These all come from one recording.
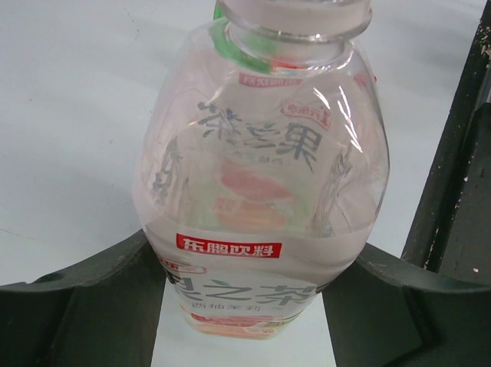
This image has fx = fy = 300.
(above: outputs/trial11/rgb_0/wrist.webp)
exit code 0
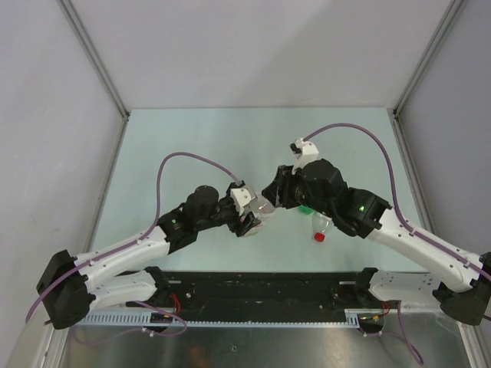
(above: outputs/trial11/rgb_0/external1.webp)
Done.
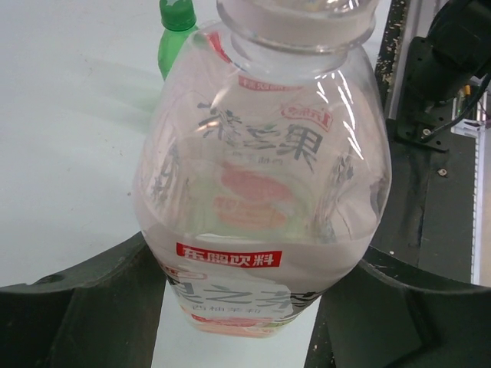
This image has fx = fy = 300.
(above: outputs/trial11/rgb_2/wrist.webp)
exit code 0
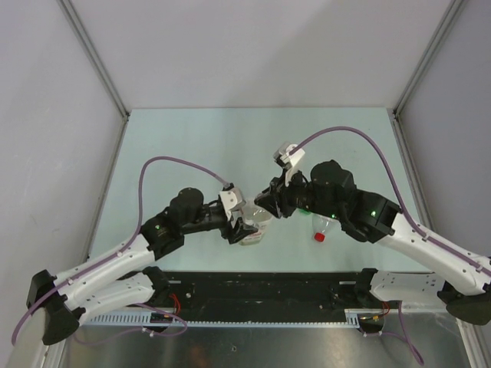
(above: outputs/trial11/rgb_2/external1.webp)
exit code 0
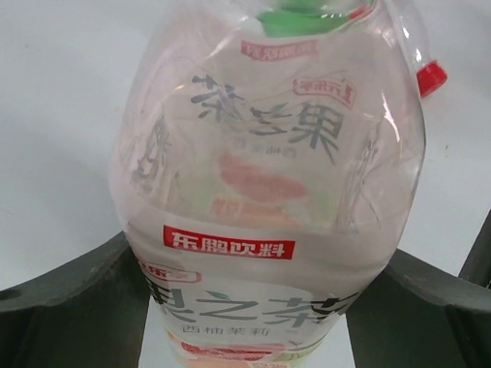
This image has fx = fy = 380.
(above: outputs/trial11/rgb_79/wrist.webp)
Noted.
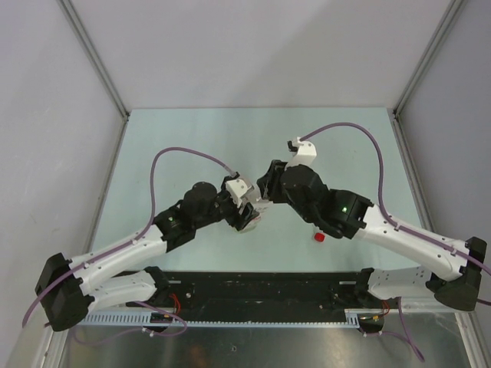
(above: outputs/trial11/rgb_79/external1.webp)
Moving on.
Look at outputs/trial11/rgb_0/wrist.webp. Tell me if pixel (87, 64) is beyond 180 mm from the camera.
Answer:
Yes
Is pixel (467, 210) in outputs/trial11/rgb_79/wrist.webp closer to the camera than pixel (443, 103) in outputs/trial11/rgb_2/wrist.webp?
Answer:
Yes
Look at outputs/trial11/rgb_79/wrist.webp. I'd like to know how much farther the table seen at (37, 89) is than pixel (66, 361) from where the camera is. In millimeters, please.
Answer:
299 mm
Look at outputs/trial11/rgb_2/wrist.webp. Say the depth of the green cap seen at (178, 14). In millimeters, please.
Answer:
262 mm
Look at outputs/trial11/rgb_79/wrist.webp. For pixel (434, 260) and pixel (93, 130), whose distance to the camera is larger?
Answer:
Pixel (93, 130)
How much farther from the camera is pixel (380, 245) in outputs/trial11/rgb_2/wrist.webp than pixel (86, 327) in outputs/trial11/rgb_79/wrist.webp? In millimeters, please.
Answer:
255 mm
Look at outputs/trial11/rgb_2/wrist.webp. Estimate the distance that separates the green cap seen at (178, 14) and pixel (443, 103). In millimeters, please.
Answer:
362 mm
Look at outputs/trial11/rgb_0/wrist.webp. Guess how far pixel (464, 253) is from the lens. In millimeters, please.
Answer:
281 mm
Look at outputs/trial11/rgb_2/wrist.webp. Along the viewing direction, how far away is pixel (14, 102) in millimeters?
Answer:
406 mm
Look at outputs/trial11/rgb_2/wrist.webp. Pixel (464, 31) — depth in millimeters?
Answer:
307 mm
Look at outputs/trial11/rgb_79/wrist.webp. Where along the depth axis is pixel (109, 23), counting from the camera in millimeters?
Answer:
395 mm
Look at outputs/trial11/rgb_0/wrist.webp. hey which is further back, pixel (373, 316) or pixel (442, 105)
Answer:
Pixel (442, 105)
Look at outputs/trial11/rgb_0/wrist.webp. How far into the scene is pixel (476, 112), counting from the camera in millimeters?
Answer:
333 mm
